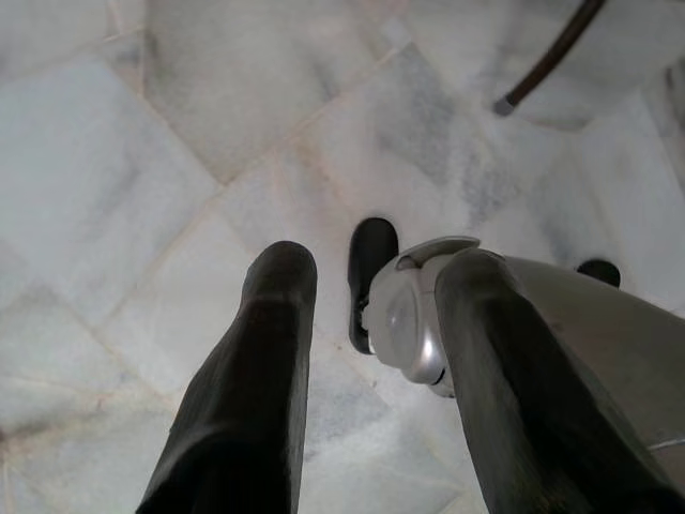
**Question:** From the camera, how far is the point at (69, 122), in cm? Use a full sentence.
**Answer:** Looking through the camera, the point at (69, 122) is about 59.6cm away.

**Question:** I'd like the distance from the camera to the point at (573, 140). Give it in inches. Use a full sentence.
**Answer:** The range from the camera to the point at (573, 140) is 24.1in.

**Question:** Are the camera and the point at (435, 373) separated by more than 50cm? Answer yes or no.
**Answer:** no

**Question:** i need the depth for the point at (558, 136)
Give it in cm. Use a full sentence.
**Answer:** The depth of the point at (558, 136) is 61.2cm.

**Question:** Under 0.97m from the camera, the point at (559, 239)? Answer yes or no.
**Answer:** yes

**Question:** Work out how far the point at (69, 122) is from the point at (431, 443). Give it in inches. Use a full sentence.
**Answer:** Measured in 3D, the distance from the point at (69, 122) to the point at (431, 443) is 27.7in.

